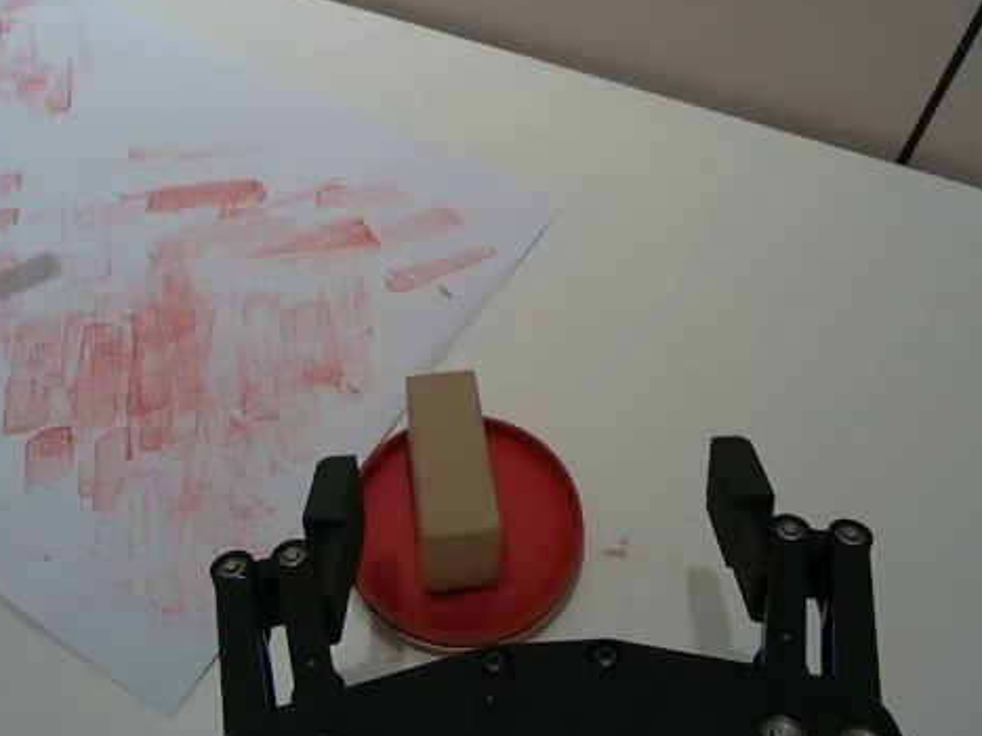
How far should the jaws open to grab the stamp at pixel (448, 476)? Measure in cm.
About 1.9 centimetres

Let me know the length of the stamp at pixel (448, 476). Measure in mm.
About 55 millimetres

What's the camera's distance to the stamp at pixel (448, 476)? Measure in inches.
About 8.0 inches

